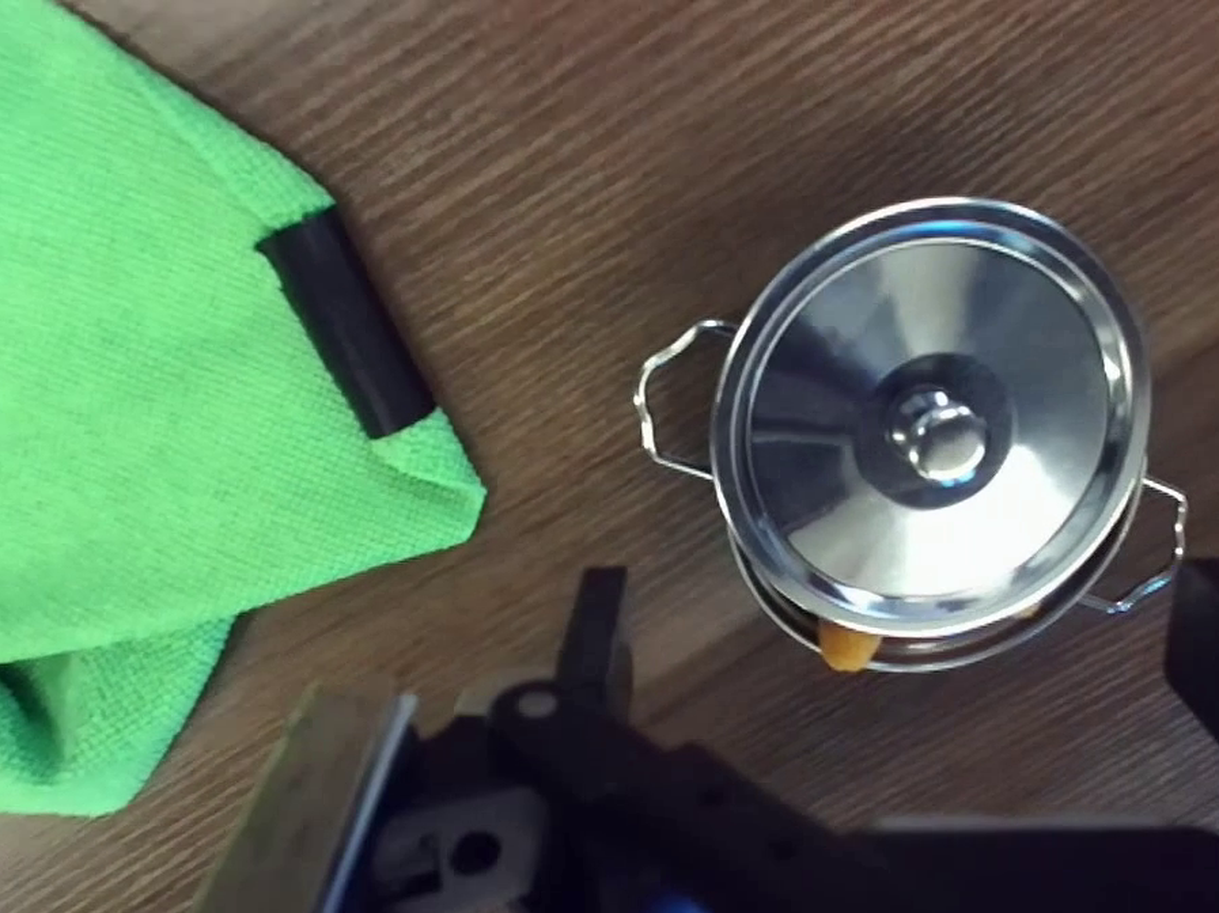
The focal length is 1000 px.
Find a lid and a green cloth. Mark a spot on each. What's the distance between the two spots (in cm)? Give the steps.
Lid: pixel (931, 421), depth ≈ 20.5 cm
Green cloth: pixel (113, 409), depth ≈ 22.2 cm
Gap across the image ≈ 17.9 cm
Depth gap = 22.2 - 20.5 = 1.7 cm
Straight-line distance = √(gap across the image² + depth gap²) = √(17.9² + 1.7²) = 18.0 cm
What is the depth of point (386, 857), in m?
0.094
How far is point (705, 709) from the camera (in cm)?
28.3
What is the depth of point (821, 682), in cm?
28.4
